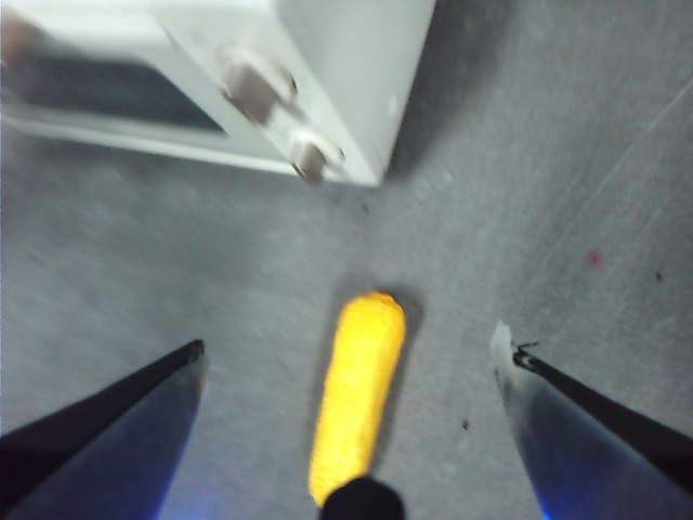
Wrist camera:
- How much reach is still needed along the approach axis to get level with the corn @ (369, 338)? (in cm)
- About 14.6 centimetres.
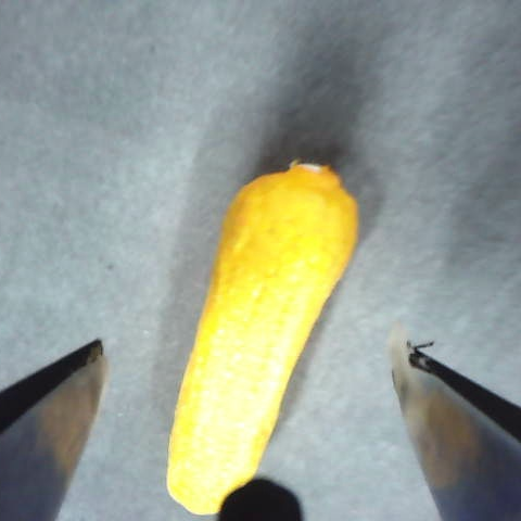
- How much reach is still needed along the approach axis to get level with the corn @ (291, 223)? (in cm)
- About 2.3 centimetres.
